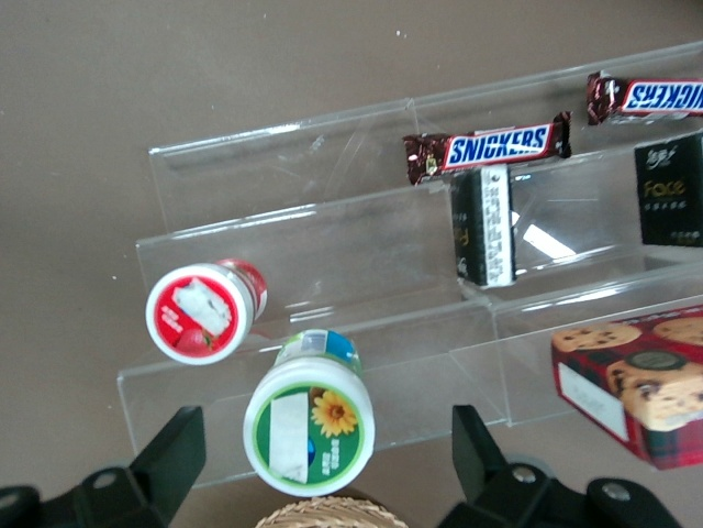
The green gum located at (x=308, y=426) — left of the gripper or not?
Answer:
Yes.
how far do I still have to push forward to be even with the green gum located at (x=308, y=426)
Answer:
Around 1.5 cm.
